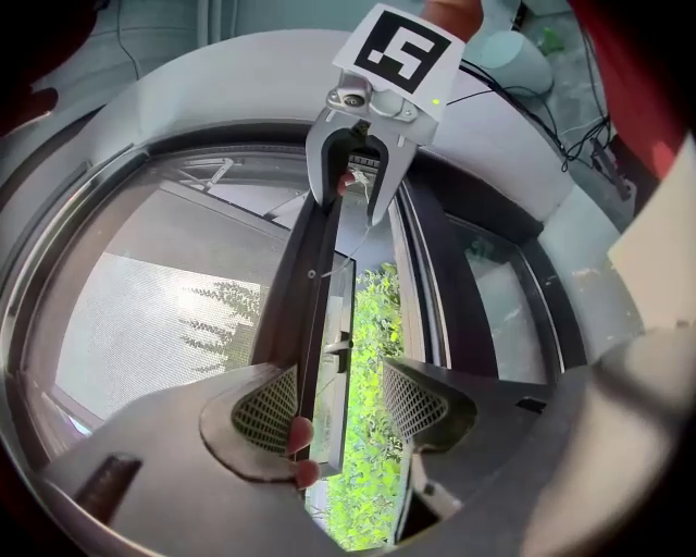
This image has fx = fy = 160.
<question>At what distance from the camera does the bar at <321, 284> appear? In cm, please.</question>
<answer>12.1 centimetres.</answer>
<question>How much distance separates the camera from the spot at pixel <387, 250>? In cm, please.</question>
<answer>68.0 centimetres.</answer>
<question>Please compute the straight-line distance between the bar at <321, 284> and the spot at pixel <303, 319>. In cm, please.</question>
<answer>2.9 centimetres.</answer>
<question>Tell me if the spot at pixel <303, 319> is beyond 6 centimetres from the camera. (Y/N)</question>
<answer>Y.</answer>
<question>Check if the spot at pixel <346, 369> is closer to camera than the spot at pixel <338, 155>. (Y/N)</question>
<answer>N.</answer>
